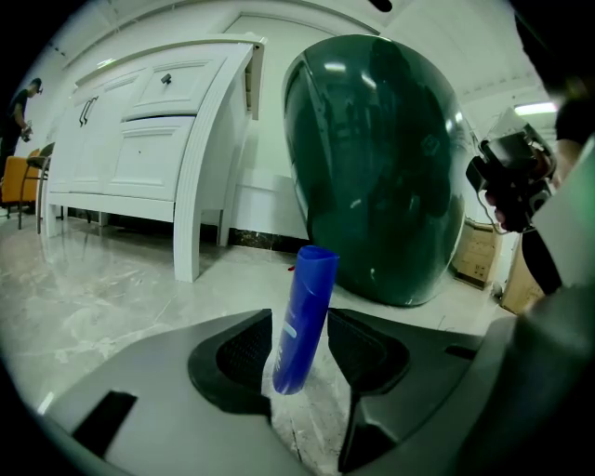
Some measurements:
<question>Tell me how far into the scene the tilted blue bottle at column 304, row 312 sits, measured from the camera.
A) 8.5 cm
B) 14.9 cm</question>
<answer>A</answer>
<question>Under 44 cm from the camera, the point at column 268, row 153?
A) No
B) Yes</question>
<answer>A</answer>
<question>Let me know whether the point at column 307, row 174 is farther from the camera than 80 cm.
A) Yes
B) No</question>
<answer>B</answer>
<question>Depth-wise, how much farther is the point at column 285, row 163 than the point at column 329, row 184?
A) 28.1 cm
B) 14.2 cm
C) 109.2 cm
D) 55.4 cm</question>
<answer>D</answer>
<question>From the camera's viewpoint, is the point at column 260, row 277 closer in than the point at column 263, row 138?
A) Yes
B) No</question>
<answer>A</answer>
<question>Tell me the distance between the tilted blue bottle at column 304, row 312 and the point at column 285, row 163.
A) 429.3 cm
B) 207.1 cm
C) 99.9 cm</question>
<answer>C</answer>
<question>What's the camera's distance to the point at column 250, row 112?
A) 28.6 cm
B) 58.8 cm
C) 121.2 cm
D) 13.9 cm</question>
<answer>B</answer>
